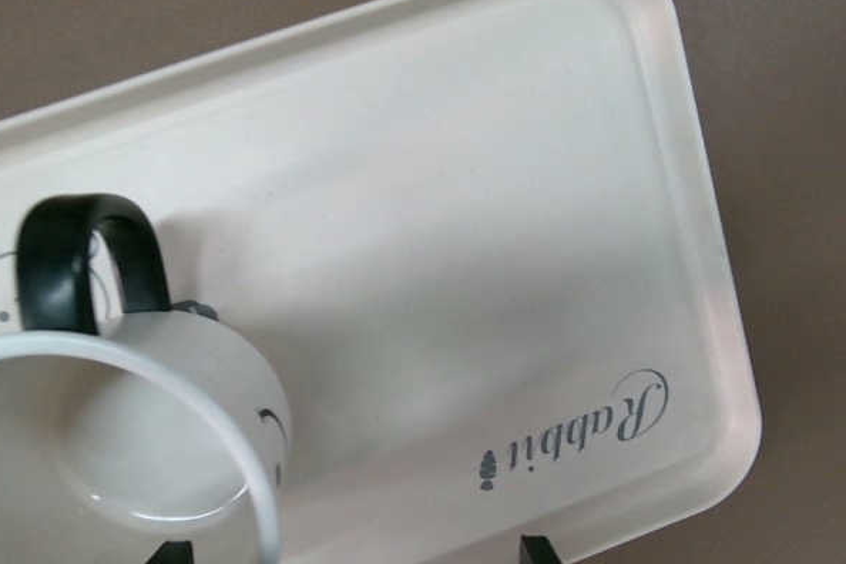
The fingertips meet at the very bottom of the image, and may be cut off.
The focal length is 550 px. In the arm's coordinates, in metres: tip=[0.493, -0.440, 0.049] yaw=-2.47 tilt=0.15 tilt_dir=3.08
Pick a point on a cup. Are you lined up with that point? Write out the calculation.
Cup: at (94, 443)
Going straight down, the gripper lands at: (353, 475)
Error right in the picture ≈ -0.095 m
Error up in the picture ≈ 0.019 m
Picture right, in the arm's axes = (cos(yaw), sin(yaw)) = (cos(-2.47), sin(-2.47)) = (-0.783, -0.622)
Picture up, in the arm's axes = (-sin(yaw), cos(yaw)) = (0.622, -0.783)
Move = error right × picture right + error up × picture up = -0.095 × (-0.783, -0.622) + 0.019 × (0.622, -0.783) = (0.086, 0.044) m
New position = tip + move = (0.493, -0.440) + (0.086, 0.044) = (0.579, -0.396) m
Distance to move = √(0.086² + 0.044²) = 0.097 m
Lined up (within 0.02 m)? 0.097 ≥ 0.02, so no
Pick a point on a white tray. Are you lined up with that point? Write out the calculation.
White tray: at (442, 200)
Going straight down, the gripper lands at: (353, 475)
Error right in the picture ≈ 0.036 m
Error up in the picture ≈ 0.105 m
Picture right, in the arm's axes = (cos(yaw), sin(yaw)) = (cos(-2.47), sin(-2.47)) = (-0.783, -0.622)
Picture up, in the arm's axes = (-sin(yaw), cos(yaw)) = (0.622, -0.783)
Move = error right × picture right + error up × picture up = 0.036 × (-0.783, -0.622) + 0.105 × (0.622, -0.783) = (0.037, -0.105) m
New position = tip + move = (0.493, -0.440) + (0.037, -0.105) = (0.530, -0.545) m
Distance to move = √(0.037² + (-0.105)²) = 0.111 m
Lined up (within 0.02 m)? 0.111 ≥ 0.02, so no
